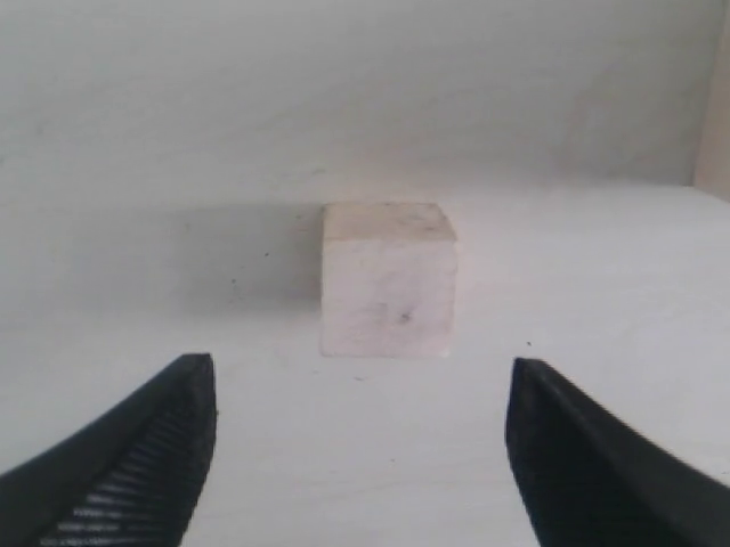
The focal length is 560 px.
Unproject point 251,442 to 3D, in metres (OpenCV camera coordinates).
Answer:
(-0.045, 0.079, 0.228)

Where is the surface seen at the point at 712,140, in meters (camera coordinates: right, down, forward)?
(0.117, -0.036, 0.190)

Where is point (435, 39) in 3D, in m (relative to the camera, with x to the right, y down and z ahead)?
(0.023, -0.067, 0.180)

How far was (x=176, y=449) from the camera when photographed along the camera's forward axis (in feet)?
0.32

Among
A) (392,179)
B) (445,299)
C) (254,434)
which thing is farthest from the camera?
(254,434)

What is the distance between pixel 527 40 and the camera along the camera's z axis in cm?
18.1

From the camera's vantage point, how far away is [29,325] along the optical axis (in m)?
0.20

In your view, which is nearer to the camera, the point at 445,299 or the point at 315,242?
the point at 445,299

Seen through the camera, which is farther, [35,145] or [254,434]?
[254,434]

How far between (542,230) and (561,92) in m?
0.05

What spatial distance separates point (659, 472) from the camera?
0.252 ft

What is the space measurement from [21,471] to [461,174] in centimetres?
15.5

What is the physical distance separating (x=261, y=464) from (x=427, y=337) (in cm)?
10.7

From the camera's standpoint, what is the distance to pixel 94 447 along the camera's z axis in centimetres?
7.9

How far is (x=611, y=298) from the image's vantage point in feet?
0.70

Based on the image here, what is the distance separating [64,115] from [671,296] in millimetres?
224

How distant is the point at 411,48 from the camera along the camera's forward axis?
0.18 metres

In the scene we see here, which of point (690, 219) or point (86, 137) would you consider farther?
point (690, 219)

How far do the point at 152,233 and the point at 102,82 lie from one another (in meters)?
0.05

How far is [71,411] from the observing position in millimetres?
219

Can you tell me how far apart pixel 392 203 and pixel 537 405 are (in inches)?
4.20

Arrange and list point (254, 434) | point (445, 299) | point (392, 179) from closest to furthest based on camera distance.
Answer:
point (445, 299) < point (392, 179) < point (254, 434)

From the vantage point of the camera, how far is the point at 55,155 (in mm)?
186
